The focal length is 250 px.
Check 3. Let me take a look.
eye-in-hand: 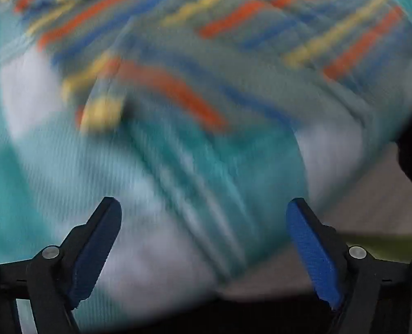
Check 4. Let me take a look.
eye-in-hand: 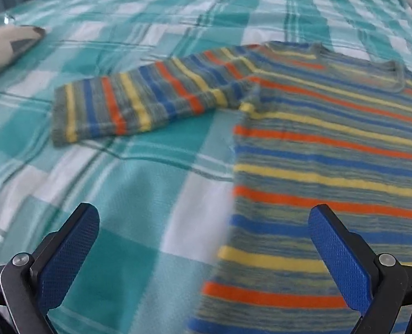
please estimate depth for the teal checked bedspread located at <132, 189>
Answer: About 207 millimeters
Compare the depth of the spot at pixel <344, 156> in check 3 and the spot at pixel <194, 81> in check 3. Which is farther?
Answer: The spot at pixel <344, 156> in check 3
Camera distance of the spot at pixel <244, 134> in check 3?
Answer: About 159 millimeters
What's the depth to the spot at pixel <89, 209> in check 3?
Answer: About 142 millimeters
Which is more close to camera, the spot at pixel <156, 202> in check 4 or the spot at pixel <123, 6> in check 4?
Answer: The spot at pixel <156, 202> in check 4
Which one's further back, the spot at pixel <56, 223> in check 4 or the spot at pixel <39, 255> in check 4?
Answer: The spot at pixel <56, 223> in check 4
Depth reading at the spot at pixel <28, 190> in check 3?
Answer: About 136 millimeters
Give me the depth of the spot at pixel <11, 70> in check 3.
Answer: About 149 millimeters
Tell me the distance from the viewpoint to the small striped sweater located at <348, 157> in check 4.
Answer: About 227 millimeters
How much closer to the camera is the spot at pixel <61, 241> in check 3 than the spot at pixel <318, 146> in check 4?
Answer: 99 millimeters
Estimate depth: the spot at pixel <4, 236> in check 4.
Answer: About 165 millimeters
